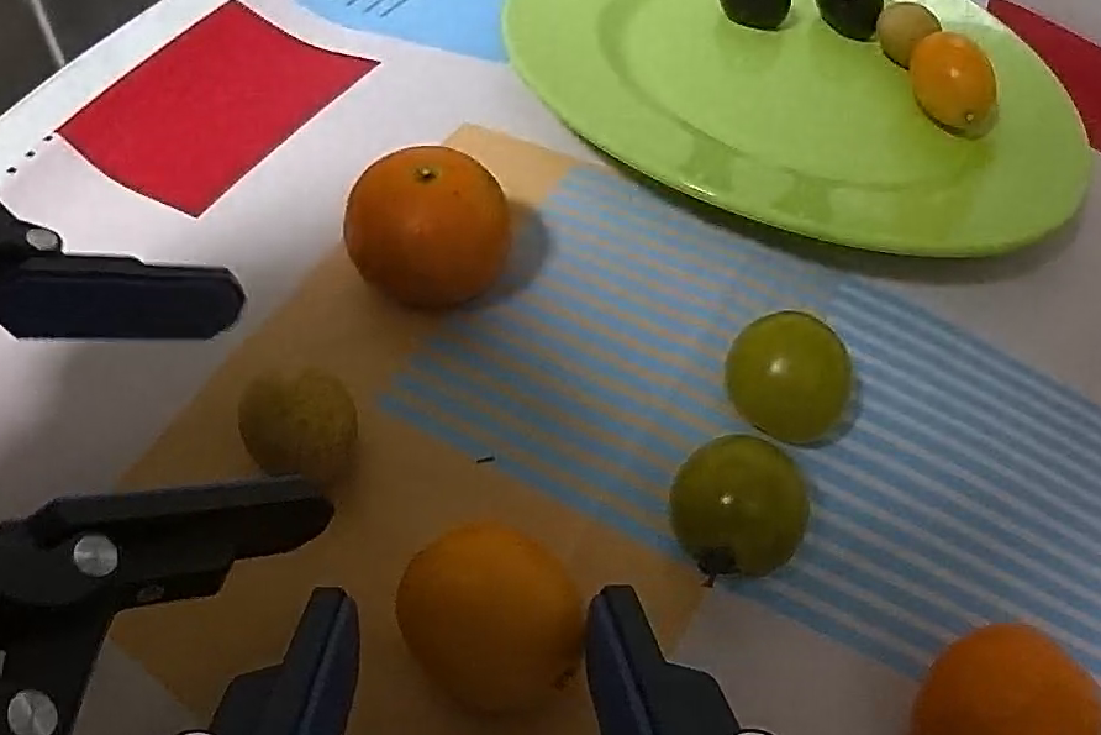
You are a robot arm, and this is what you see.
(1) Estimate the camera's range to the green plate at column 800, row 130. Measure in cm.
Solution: 21.9 centimeters
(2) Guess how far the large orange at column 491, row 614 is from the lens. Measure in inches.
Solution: 4.7 inches
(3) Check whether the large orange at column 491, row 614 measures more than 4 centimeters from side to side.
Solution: no
